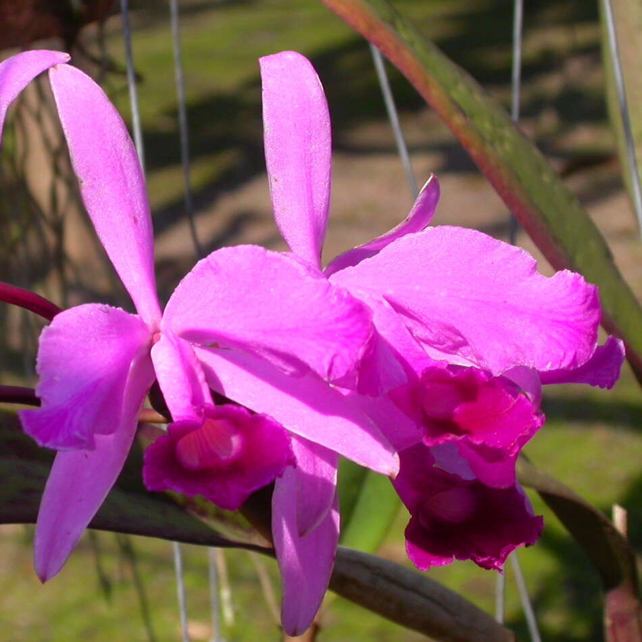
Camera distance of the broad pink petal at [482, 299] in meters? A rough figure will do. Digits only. 0.34
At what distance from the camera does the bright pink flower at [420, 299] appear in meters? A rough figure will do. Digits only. 0.34
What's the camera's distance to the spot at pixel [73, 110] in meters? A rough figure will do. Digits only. 0.35
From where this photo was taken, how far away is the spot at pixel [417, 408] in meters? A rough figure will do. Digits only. 0.34
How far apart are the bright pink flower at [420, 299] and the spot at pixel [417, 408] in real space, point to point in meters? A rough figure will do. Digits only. 0.03
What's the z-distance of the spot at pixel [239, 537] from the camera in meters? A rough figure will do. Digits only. 0.39
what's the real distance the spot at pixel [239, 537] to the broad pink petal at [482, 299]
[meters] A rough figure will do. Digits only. 0.10
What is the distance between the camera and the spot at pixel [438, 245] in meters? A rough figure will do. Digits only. 0.34
